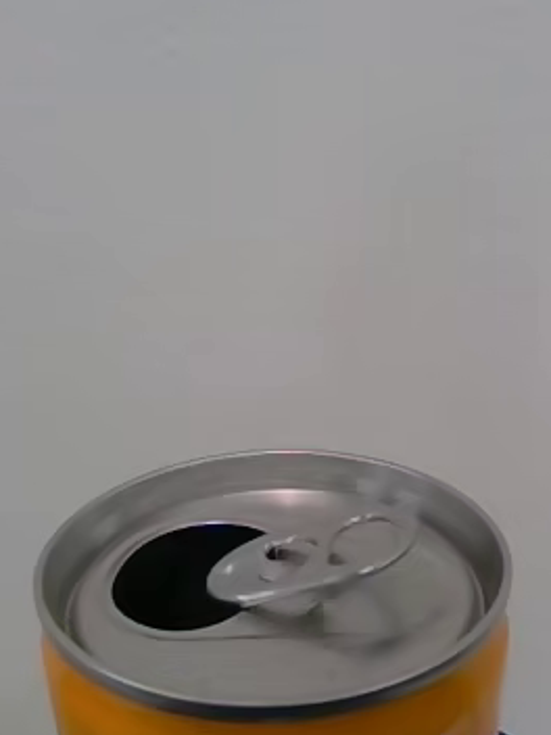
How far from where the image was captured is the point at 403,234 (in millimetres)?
206

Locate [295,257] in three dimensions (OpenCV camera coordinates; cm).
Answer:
(0.5, -2.7, 21.1)

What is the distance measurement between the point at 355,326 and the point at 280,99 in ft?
0.19

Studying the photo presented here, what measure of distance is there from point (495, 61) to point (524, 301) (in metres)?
0.06

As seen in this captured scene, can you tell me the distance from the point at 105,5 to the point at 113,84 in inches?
0.67

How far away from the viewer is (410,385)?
0.21m

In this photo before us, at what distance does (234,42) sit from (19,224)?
0.229ft

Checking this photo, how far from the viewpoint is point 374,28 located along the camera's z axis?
0.20m

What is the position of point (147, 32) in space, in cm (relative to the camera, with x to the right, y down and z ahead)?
(-3.0, -7.7, 20.2)

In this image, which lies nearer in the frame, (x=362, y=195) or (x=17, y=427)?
(x=362, y=195)

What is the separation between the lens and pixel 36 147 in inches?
8.31

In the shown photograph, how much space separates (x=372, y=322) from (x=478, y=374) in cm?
3.1

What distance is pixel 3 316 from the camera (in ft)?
0.73

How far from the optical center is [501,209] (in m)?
0.20

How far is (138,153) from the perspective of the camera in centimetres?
20.9

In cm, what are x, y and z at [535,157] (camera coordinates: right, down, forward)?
(6.1, -4.9, 19.8)

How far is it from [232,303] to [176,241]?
21mm

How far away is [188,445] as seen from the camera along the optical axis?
8.94 inches

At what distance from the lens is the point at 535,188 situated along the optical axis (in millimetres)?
200

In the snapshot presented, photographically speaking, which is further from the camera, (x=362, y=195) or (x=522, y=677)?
(x=522, y=677)
